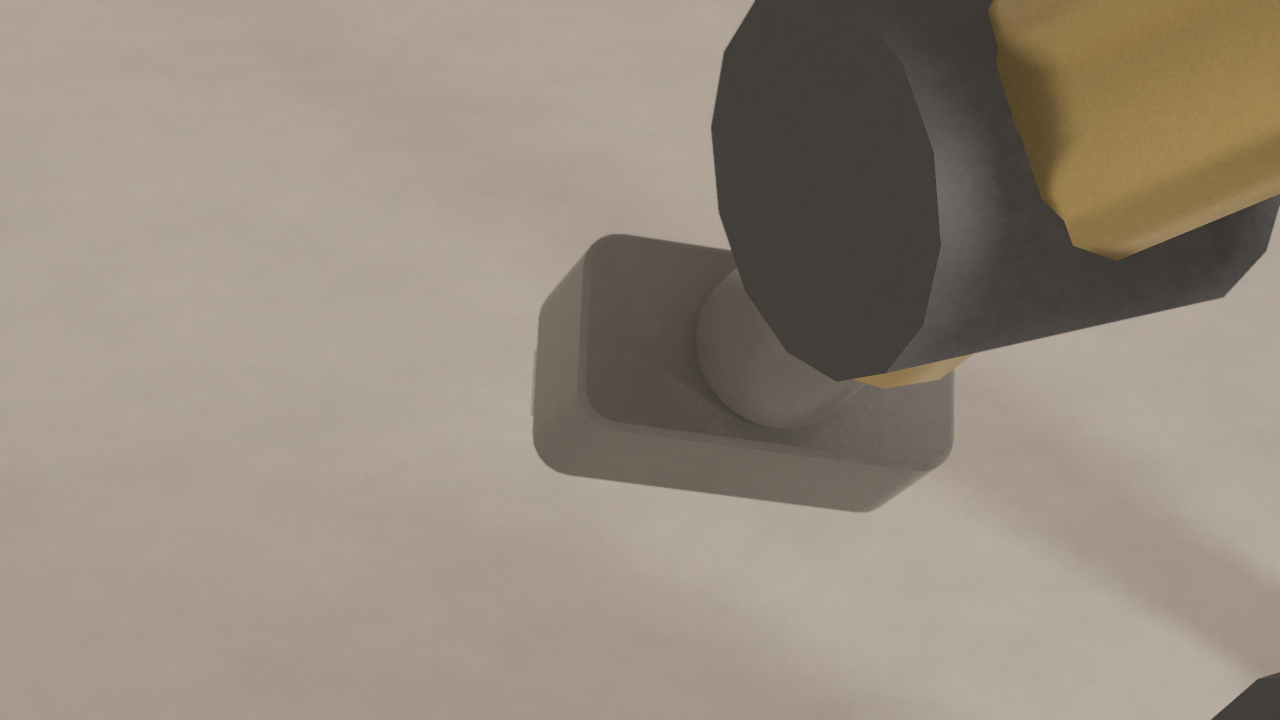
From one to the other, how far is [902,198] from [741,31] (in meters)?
0.064

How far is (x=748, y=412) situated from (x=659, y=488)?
43.1 cm

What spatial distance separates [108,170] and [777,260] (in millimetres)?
954

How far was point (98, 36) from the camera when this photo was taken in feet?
5.911

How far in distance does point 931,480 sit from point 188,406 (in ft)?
1.024

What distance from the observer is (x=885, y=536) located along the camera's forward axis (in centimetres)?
118.1

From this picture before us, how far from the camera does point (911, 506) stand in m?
1.207

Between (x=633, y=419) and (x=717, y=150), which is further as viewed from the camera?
(x=633, y=419)

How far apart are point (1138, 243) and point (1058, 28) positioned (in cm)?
5.3

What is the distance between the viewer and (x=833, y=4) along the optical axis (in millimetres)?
635

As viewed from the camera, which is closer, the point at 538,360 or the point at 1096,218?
the point at 1096,218

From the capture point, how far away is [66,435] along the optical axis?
125.8cm

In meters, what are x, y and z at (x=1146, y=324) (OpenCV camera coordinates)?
(0.229, -0.016, 1.395)

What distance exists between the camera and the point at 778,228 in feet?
2.196

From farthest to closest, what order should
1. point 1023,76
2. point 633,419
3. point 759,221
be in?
point 633,419, point 759,221, point 1023,76

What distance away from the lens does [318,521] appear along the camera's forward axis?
118.5cm

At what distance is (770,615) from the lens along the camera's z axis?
43.96 inches

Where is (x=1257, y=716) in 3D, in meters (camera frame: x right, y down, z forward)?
(0.122, 0.071, 0.609)

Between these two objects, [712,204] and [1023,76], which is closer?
[1023,76]

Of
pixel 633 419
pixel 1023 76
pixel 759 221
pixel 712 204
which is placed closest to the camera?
pixel 1023 76

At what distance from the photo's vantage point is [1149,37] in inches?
23.48

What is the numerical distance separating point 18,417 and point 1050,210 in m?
0.730

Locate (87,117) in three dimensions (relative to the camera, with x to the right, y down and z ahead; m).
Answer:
(-0.297, -0.130, 1.656)
